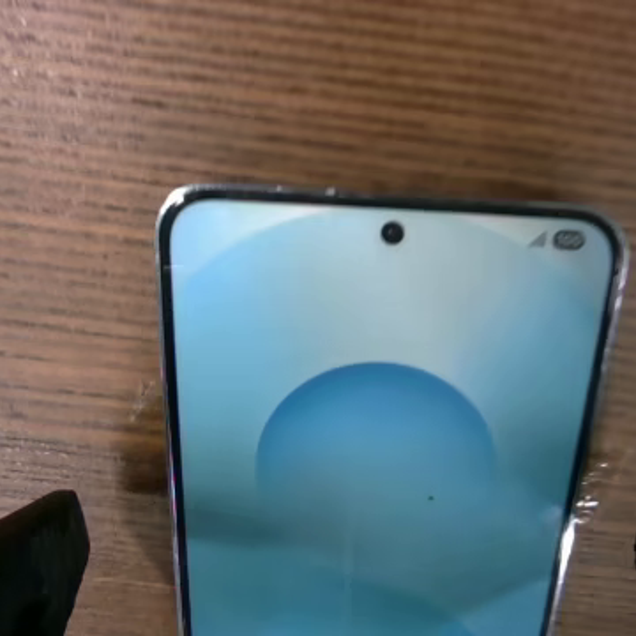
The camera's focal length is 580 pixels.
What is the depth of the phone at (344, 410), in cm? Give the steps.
Physical span ≈ 7.3 cm
Edge pixels: (166, 410), (596, 410)
Span in the image = 596 − 166 = 430 px
Distance = focal length × physical span / span in the image = 580 × 7.3 / 430 = 9.8 cm
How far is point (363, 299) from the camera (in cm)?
8.9
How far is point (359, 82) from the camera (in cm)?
8.8
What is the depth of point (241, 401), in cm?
9.4
